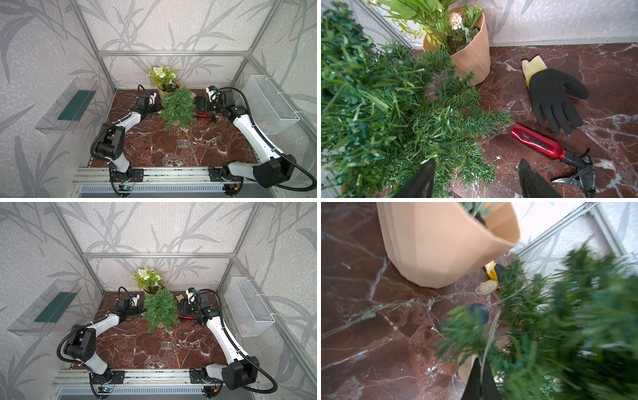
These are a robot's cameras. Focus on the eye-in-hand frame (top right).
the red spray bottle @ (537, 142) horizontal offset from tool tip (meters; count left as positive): -0.146
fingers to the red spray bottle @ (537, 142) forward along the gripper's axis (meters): 0.136
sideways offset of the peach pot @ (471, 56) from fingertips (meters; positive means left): +0.014
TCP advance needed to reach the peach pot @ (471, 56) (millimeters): 256
